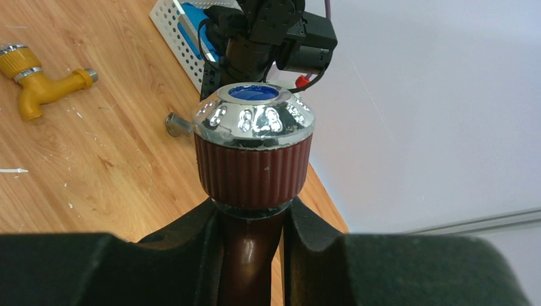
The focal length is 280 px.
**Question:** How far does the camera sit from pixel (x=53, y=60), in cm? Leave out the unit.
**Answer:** 37.2

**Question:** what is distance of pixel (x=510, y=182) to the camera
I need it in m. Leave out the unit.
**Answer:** 0.629

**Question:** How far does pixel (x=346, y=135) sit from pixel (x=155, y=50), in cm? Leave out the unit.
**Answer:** 51.3

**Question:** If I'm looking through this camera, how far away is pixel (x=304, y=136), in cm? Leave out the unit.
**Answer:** 7.8

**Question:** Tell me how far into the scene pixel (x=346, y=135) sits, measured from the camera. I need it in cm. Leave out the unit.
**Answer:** 75.4

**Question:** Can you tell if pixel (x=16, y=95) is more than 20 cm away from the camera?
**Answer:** Yes

